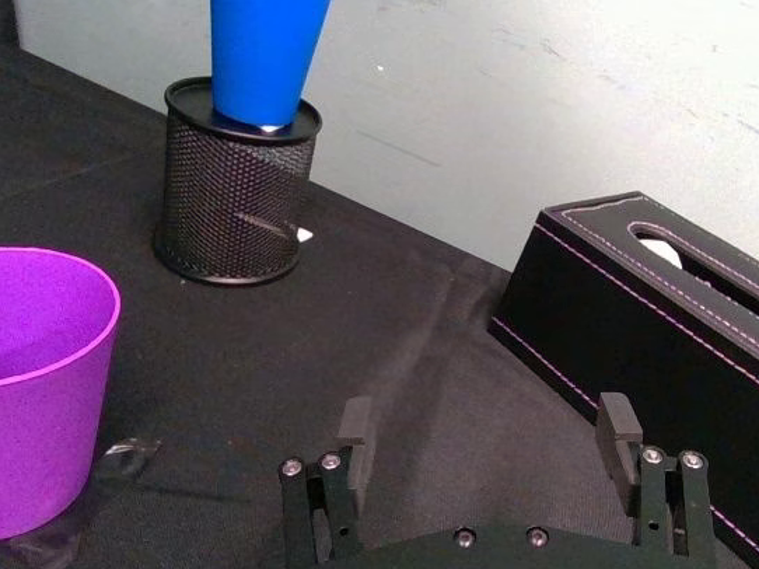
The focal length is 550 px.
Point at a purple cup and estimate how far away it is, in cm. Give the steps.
Pixel: (59, 302)
Opposite edges: (59, 252), (59, 513)
Apparent size = 513 - 252 = 261 px
Actual size ≈ 9.1 cm
Distance = focal length × actual size / apparent size = 550 × 9.1 / 261 = 19.2 cm
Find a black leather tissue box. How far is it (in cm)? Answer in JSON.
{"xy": [741, 369], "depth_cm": 25.3}
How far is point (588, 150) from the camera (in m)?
0.649
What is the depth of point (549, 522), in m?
0.256
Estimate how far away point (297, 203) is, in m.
0.331
